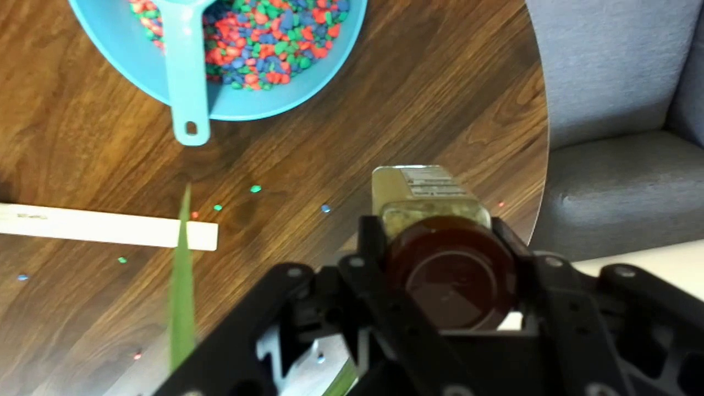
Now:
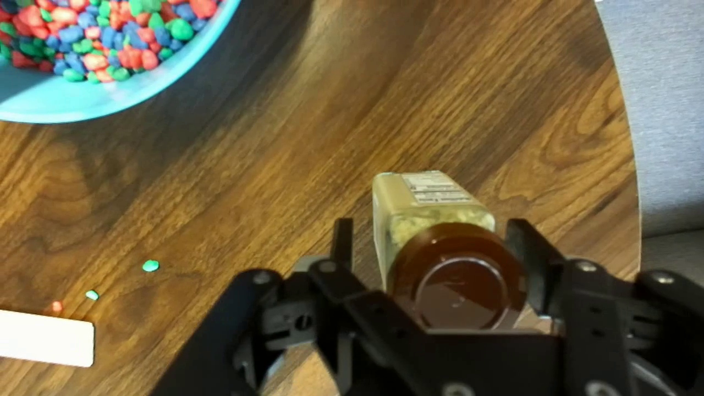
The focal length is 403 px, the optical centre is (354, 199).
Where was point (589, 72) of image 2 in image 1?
[526, 67]
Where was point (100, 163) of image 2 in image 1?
[226, 127]
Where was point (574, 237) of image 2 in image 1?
[509, 164]
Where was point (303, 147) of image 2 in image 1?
[353, 115]
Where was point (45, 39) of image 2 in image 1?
[221, 65]
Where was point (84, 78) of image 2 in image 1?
[242, 86]
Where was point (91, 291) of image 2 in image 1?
[216, 205]
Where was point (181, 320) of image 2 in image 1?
[272, 220]
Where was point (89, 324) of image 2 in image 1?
[215, 224]
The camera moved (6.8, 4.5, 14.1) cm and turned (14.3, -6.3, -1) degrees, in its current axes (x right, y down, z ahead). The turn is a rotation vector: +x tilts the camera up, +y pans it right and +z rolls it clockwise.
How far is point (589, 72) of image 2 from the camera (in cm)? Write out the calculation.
Same point in image 1: (526, 67)
Lens distortion: small
Without the rotation = (526, 67) rotated by (-14.3, 6.3, 1) degrees = (573, 171)
Disparity in y = 171 - 72 = 99 px
Pixels from centre = 171 - 199 = -28 px
Depth = (focal length × move down - pixels from centre × move ahead) / disparity = (403 × 4.5 - (-28) × 14.1) / 99 = (1813.5 - (-394.8)) / 99 = 2208.3 / 99 = 22.3 cm
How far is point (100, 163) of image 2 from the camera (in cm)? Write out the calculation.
Same point in image 1: (226, 127)
Lens distortion: small
Without the rotation = (226, 127) rotated by (-14.3, 6.3, 1) degrees = (275, 227)
Disparity in x = 275 - 100 = 175 px
Pixels from centre = 275 - 354 = -79 px
Depth = (focal length × move right - pixels from centre × move ahead) / disparity = (403 × 6.8 - (-79) × 14.1) / 175 = (2740.4 - (-1113.9)) / 175 = 3854.3 / 175 = 22.0 cm
